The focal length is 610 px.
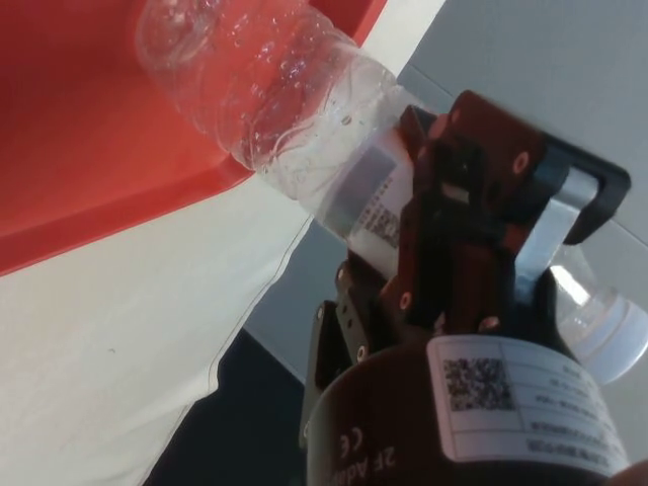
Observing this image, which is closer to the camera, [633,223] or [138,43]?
[138,43]

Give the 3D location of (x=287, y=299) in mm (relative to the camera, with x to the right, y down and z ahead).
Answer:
(-98, 114, 1549)

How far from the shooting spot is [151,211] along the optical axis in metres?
0.34

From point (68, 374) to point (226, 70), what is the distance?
1.027 feet

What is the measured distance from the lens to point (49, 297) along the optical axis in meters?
0.35

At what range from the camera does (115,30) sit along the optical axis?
0.800 ft

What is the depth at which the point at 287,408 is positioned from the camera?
1546 millimetres

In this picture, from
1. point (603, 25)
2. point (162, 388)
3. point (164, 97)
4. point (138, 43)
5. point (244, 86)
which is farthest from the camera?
point (603, 25)

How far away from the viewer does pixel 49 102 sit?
0.794ft

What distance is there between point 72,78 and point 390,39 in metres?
0.32

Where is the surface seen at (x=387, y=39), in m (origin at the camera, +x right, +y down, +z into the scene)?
(0.050, -0.174, 0.502)

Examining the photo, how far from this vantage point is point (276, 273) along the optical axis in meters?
0.73

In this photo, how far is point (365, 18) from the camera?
35.1cm

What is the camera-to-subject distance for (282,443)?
4.878 feet

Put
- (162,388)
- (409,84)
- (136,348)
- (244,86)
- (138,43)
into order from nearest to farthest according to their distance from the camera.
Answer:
1. (244,86)
2. (138,43)
3. (136,348)
4. (162,388)
5. (409,84)

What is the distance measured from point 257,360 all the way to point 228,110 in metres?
1.41

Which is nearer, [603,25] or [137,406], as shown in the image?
[137,406]

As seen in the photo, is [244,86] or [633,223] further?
[633,223]

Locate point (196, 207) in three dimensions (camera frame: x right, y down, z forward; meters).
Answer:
(-0.090, -0.033, 0.428)

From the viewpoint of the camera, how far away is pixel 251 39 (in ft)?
0.72

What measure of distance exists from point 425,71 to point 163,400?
32.47 inches

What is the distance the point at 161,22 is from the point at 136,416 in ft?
1.77

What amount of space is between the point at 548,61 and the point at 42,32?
1.07m
